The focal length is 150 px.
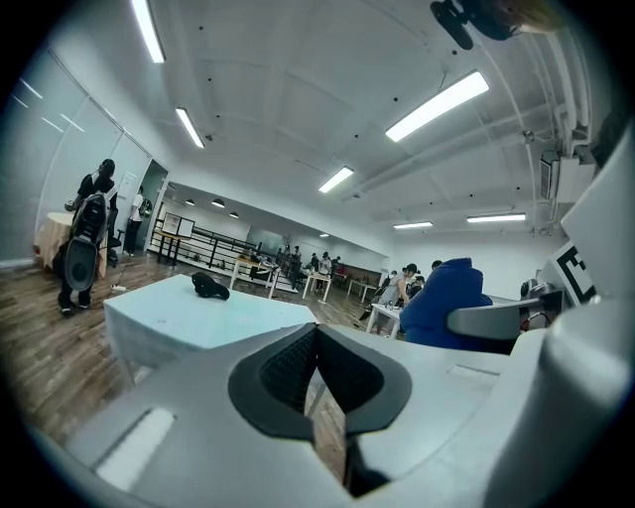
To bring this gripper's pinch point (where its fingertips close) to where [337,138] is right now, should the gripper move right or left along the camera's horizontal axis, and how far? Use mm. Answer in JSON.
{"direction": "right", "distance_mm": 421}

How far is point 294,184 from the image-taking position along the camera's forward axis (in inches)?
173.48

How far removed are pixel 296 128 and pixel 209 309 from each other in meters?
3.47

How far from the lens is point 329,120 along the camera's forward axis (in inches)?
88.25

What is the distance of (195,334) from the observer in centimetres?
48.2

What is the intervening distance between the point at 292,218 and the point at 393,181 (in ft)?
9.65

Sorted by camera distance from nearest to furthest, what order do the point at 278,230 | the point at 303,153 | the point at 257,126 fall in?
the point at 257,126
the point at 303,153
the point at 278,230

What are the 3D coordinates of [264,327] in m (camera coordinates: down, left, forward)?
(0.433, 0.296, 0.769)

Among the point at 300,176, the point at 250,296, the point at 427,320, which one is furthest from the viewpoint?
the point at 300,176

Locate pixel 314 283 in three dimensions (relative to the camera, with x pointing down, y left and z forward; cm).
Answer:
(118.4, 10.3, 551.4)

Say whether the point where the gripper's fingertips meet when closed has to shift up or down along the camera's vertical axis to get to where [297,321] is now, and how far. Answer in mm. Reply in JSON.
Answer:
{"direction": "down", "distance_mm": 440}

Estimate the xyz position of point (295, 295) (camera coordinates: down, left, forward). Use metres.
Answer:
(1.297, 0.642, 4.325)

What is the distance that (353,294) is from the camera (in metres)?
6.31

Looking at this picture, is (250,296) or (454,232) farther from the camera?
(454,232)

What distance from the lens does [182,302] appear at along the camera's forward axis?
0.65m

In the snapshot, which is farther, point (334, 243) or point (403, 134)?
point (334, 243)

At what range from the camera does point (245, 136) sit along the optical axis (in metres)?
2.96

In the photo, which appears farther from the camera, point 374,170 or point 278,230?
point 278,230

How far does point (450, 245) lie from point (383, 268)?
2757mm

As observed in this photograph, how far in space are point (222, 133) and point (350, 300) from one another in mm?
6829

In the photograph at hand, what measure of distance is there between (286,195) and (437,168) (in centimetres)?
390.0

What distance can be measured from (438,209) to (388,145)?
2.33 metres

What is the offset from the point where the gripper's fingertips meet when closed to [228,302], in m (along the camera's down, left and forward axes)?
(0.294, 0.613, 0.805)

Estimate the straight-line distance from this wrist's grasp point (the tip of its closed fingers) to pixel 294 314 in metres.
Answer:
1.11

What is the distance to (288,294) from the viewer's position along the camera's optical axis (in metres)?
4.16

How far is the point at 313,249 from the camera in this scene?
5.75m

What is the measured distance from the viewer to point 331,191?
4687 mm
